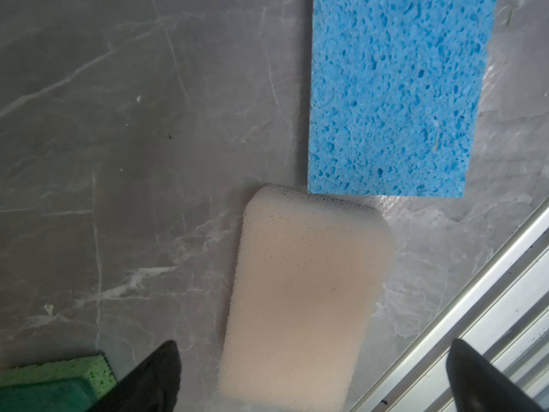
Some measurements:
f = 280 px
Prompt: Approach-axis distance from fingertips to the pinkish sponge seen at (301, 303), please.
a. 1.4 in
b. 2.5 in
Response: a

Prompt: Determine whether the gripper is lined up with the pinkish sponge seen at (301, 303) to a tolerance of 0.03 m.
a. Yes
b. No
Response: a

